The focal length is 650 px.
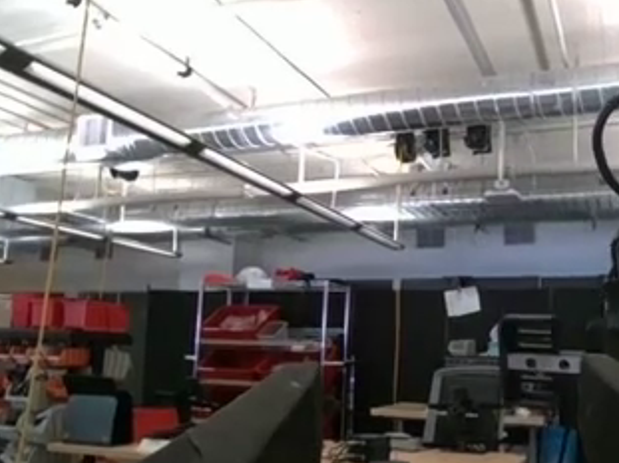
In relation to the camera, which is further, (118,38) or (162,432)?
(118,38)

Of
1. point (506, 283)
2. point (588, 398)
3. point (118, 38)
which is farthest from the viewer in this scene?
point (506, 283)

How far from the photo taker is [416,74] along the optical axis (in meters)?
3.971

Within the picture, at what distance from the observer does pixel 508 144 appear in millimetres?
4778

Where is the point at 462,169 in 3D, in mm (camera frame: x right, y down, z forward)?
(1197, -479, 4936)

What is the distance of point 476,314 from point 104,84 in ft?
10.404

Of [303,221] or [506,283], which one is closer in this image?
[506,283]

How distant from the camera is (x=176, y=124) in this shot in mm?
4753

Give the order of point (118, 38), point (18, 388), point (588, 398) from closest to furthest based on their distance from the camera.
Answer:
point (588, 398) → point (18, 388) → point (118, 38)

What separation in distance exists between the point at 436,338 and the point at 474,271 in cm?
64.4

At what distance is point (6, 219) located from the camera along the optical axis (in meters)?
5.902

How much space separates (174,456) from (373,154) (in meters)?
5.033

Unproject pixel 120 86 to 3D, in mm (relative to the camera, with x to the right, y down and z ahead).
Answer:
(-1180, -918, 4376)

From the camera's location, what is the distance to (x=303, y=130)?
4.126m

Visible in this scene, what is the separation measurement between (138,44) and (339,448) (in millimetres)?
2614

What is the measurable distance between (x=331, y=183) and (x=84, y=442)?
295.1 cm

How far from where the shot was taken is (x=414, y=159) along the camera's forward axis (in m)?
4.743

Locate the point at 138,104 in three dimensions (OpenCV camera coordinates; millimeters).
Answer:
(-1125, -848, 4594)

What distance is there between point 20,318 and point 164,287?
8.994ft

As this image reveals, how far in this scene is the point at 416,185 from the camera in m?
5.194

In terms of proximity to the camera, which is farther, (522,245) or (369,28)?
(522,245)

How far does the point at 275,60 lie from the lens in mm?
3960

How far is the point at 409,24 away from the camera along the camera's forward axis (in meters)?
3.517
